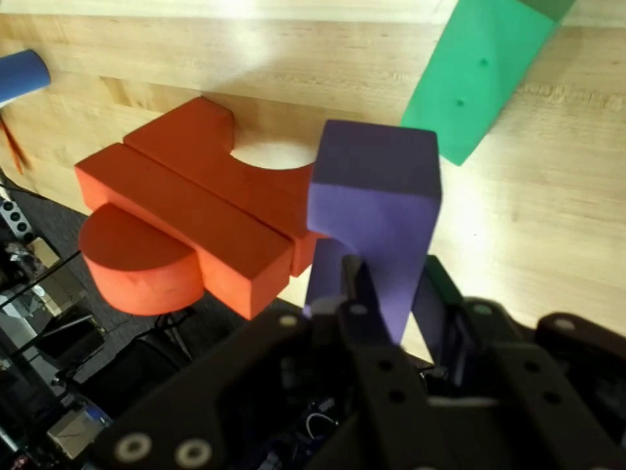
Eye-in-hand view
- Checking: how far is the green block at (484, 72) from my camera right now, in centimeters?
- The green block at (484, 72) sits about 19.7 centimeters away.
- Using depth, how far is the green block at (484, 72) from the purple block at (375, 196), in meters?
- roughly 0.091 meters
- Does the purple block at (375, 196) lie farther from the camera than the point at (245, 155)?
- no
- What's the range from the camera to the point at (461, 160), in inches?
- I'd say 8.9 inches.
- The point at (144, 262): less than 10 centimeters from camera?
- no
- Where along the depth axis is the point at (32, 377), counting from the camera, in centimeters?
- Roughly 435.3 centimeters from the viewpoint.
